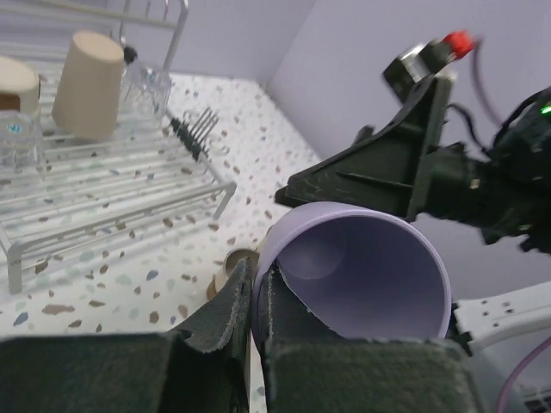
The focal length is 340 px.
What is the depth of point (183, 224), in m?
0.542
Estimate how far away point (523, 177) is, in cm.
24.8
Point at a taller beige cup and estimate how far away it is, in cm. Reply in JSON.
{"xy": [84, 109], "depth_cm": 46.0}
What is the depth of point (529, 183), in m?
0.256
